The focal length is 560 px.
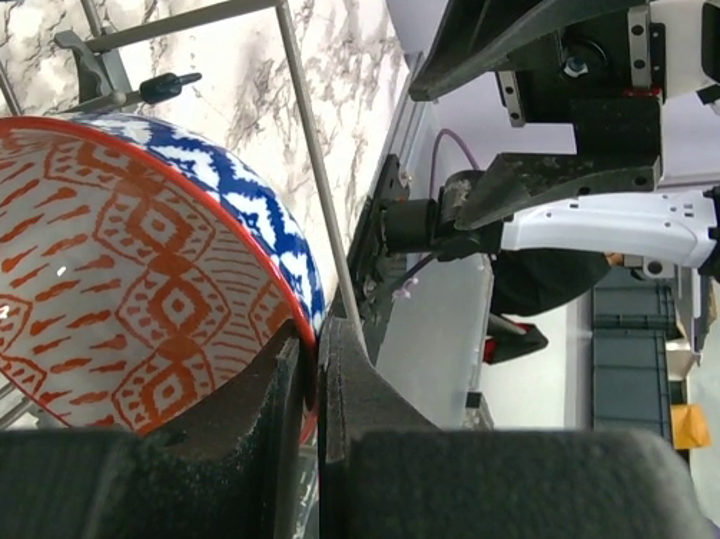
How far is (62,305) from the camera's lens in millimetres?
166

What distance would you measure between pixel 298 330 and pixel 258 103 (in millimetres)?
357

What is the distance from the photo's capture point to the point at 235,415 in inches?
3.28

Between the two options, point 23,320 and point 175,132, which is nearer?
point 175,132

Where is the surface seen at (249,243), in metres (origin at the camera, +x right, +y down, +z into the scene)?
(-0.023, -0.005, 0.116)

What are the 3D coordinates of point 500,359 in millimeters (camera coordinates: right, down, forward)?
(509, 328, 2062)

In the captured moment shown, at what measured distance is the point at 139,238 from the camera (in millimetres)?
162

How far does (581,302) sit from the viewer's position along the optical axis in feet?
8.91

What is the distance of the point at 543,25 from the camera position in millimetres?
282

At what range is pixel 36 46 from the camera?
0.27 meters

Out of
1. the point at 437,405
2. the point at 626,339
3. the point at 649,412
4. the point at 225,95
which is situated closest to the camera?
the point at 225,95

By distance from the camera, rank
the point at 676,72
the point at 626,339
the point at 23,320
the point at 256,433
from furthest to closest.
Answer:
the point at 626,339 > the point at 676,72 > the point at 23,320 > the point at 256,433

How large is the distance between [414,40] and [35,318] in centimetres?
73.3

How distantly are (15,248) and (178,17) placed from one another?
0.311 ft

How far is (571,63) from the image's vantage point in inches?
13.28

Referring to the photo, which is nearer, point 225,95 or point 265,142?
point 225,95

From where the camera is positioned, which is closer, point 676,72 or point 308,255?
point 308,255

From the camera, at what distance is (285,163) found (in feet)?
1.58

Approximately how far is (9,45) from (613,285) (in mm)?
2823

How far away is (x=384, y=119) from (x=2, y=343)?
0.59 metres

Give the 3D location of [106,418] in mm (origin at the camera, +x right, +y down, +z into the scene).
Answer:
(-78, 46, 169)

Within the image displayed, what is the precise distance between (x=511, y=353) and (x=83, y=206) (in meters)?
2.01

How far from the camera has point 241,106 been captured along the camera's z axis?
42.4cm
